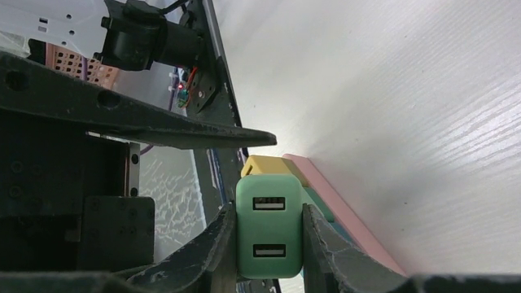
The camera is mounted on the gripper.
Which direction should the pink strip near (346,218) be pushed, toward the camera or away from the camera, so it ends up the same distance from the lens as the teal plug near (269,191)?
toward the camera
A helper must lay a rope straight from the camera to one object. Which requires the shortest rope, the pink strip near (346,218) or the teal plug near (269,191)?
the teal plug
